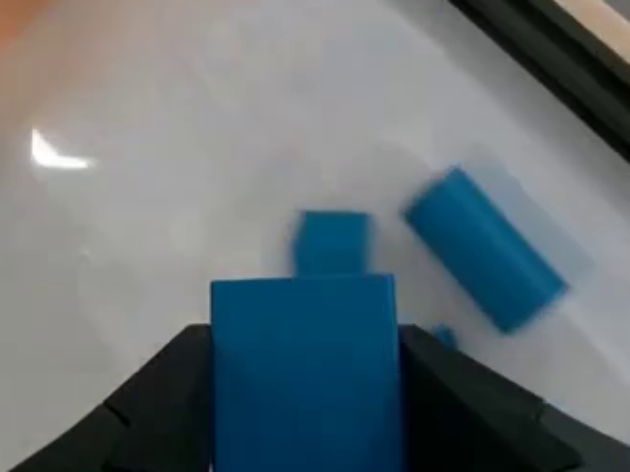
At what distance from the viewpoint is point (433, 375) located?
87 mm

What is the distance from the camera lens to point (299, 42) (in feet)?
0.980

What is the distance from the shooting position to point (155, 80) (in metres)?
0.308

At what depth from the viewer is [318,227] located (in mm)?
265

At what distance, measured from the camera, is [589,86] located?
0.265 meters

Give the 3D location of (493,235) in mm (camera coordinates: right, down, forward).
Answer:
(66, 0, 239)

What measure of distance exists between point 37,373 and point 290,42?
0.202 meters

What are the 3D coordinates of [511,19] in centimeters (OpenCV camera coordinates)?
(8.2, -9.2, 27.5)

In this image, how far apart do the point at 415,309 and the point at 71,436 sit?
21.5cm

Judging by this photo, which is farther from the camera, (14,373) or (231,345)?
(14,373)

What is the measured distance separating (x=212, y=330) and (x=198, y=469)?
0.077 feet

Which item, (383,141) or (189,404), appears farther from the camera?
(383,141)

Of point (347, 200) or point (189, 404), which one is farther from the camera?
point (347, 200)

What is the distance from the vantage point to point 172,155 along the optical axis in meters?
0.299

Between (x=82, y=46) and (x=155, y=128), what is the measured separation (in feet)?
0.213

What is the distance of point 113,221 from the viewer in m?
0.297

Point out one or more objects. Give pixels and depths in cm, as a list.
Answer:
- dark blue block (307, 400): 9.4 cm

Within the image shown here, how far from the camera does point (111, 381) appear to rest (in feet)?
0.926
